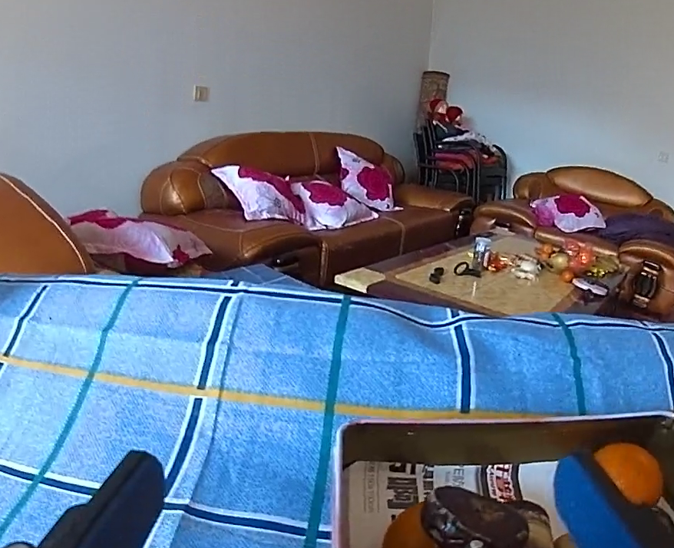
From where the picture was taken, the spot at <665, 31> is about 2.87 meters away.
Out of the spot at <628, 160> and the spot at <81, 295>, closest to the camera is the spot at <81, 295>.
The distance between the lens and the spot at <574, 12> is 3.31 meters.
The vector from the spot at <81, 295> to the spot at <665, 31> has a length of 4.44 meters.
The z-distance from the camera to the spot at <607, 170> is 3.46 meters.
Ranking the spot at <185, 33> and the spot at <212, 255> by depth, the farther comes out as the spot at <185, 33>.
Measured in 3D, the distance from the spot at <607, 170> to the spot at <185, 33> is 3.37 meters.
